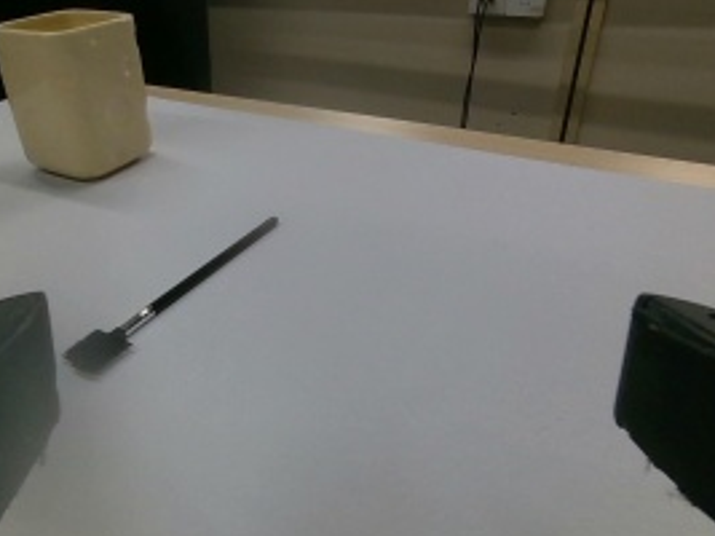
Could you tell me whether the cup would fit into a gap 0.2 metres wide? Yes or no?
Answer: yes
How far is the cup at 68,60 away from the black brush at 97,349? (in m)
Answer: 0.23 metres
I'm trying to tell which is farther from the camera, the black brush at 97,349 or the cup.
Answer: the cup
